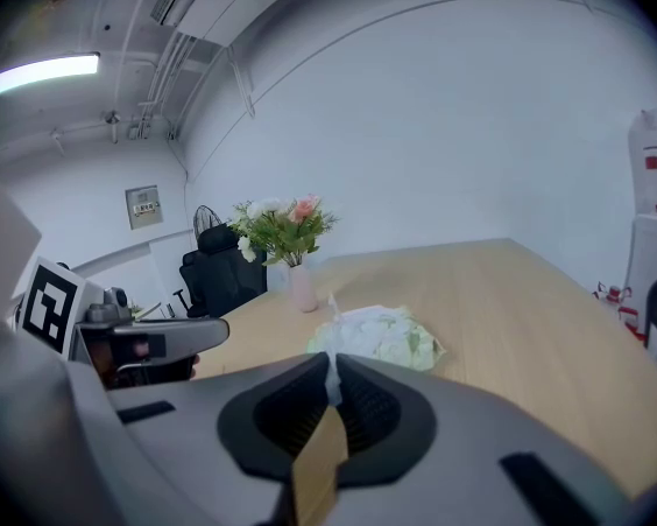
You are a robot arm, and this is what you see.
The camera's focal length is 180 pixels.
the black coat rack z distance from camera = black coat rack not found
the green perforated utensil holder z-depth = not in the image
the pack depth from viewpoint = 198 millimeters
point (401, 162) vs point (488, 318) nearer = point (488, 318)
